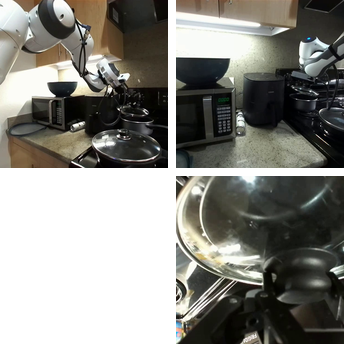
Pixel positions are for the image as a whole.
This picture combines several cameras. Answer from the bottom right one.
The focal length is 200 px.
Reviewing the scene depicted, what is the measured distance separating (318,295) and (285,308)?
0.185 ft

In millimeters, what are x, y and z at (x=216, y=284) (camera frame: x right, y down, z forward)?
(-113, 63, 529)

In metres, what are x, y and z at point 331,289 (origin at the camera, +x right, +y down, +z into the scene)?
(0.053, 0.022, 0.150)

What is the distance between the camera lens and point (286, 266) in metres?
0.16

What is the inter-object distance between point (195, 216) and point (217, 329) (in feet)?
0.28

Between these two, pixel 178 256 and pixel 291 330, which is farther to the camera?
pixel 178 256

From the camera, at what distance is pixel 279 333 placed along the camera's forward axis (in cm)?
8.5

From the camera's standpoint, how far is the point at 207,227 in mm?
158

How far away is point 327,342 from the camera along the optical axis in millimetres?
87

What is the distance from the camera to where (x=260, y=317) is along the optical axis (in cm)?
11.7

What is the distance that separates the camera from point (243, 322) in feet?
0.38

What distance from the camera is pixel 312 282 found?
146 millimetres

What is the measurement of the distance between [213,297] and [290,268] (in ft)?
1.49

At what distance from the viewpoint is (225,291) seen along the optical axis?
537mm

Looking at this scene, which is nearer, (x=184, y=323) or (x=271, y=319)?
(x=271, y=319)

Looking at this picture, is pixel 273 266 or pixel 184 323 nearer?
pixel 273 266

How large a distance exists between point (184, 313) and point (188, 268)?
0.987 ft
